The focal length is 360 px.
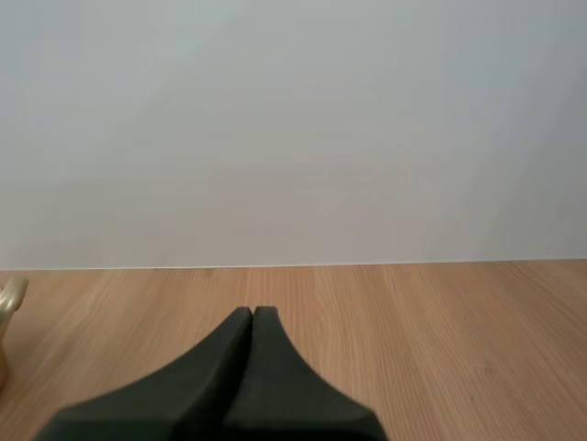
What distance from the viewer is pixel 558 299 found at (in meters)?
0.38

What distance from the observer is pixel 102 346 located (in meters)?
0.33

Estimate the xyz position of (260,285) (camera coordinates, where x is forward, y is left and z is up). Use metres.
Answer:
(0.417, 0.041, -0.071)

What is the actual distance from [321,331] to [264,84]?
9.82 inches

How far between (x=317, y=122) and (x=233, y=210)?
0.456 ft

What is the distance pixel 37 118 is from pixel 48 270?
196mm

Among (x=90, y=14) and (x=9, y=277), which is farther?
(x=9, y=277)

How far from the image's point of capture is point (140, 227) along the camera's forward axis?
426 mm

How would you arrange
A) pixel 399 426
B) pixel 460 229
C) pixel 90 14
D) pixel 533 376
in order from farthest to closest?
pixel 460 229
pixel 90 14
pixel 533 376
pixel 399 426

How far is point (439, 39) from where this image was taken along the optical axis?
0.33 meters

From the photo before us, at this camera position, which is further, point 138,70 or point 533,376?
point 138,70

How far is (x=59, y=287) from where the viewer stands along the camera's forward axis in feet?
1.38

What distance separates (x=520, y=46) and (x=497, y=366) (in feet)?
0.97

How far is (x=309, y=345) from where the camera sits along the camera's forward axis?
0.33 metres

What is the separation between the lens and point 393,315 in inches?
14.32

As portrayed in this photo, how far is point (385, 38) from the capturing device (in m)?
0.33

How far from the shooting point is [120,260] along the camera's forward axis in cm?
44.7

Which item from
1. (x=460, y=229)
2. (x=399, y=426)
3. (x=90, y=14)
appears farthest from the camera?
(x=460, y=229)

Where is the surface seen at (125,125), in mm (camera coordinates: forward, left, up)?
(370, 179, 104)

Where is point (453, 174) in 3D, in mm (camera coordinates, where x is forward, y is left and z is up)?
(394, -176, 56)

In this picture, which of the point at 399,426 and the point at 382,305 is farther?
the point at 382,305

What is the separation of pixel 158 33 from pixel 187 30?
2.8 centimetres

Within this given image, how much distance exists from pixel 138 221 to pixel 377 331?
297 mm
